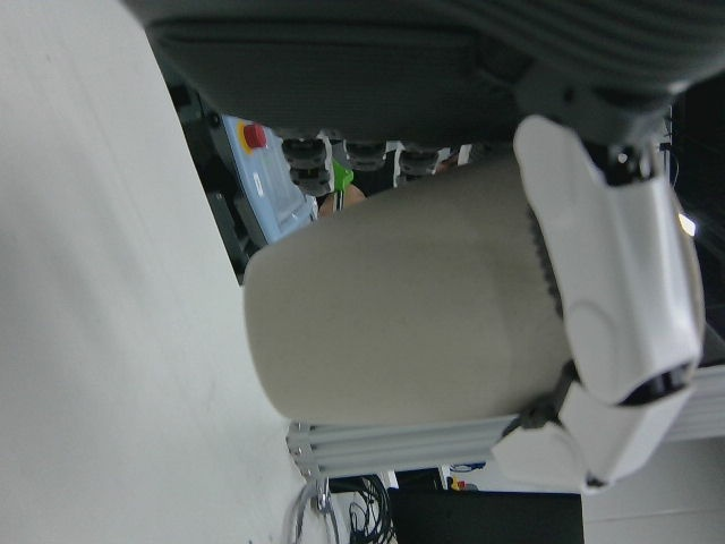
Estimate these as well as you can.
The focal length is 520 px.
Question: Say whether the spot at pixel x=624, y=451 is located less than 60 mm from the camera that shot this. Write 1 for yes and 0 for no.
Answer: 0

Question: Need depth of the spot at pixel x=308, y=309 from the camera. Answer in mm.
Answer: 123 mm

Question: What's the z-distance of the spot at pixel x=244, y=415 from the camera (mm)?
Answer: 496 mm

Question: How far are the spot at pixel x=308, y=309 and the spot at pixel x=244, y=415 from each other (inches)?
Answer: 16.0 in

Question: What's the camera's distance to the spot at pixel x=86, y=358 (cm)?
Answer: 31.1 cm

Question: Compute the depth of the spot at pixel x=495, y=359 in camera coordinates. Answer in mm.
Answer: 108 mm

